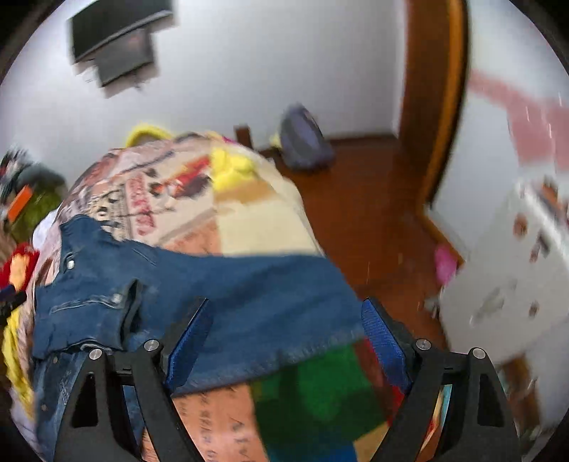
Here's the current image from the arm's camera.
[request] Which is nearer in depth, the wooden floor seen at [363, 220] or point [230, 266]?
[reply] point [230, 266]
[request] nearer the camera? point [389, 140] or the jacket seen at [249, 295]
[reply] jacket seen at [249, 295]
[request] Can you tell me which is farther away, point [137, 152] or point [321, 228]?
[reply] point [321, 228]
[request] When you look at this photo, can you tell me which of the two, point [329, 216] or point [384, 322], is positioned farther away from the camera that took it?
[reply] point [329, 216]
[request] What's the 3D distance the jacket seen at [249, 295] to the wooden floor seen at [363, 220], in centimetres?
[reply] 100.4
